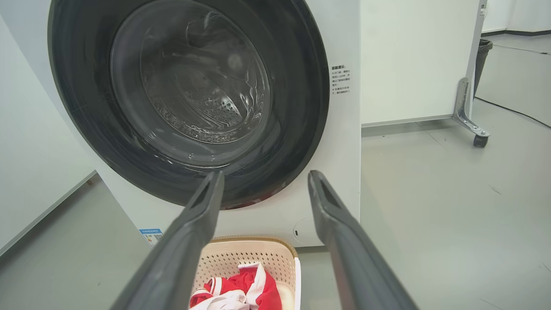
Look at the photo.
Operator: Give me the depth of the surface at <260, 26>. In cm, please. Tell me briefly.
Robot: The surface at <260, 26> is at a depth of 36.4 cm.
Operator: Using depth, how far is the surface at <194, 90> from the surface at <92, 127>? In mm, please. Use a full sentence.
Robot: The segment joining the surface at <194, 90> and the surface at <92, 127> has a length of 219 mm.
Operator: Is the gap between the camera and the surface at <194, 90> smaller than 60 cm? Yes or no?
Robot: yes
